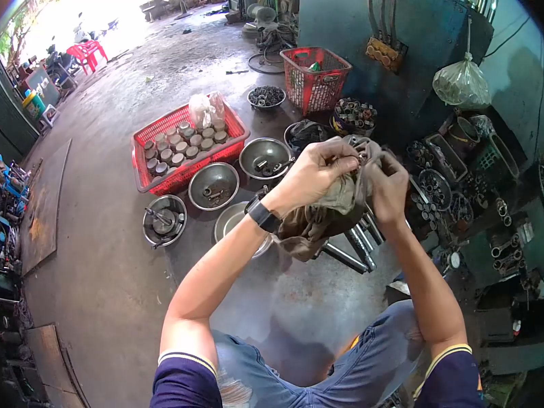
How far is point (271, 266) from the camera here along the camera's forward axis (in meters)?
0.675

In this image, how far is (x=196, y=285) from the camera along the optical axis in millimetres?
257

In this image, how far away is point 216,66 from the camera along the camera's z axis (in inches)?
48.03

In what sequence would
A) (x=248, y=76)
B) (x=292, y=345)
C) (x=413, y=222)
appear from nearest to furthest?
(x=292, y=345) → (x=413, y=222) → (x=248, y=76)

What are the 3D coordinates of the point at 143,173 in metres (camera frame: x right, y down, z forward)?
(-0.525, -0.127, 0.732)

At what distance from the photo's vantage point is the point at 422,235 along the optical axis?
0.660m

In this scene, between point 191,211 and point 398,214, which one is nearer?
point 398,214

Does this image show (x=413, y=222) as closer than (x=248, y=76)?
Yes

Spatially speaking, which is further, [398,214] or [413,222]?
[413,222]

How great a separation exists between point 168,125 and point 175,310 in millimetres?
863

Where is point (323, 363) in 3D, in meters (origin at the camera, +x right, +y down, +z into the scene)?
(0.169, 0.517, 0.514)

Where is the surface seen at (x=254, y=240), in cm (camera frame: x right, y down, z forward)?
(-2.3, 4.8, 27.6)

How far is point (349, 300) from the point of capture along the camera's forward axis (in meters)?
0.616

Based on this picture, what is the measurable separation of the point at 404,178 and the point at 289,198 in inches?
6.88

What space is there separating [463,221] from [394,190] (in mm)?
693

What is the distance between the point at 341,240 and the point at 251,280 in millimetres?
334

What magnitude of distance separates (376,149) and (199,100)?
75.9 cm

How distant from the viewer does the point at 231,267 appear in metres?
0.270

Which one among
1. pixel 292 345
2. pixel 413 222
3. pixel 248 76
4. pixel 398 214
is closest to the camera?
pixel 398 214

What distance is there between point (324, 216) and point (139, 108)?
1355 millimetres

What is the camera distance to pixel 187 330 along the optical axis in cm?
23.1

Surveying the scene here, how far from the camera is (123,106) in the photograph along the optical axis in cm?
109.3

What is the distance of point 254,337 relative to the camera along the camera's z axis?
571mm
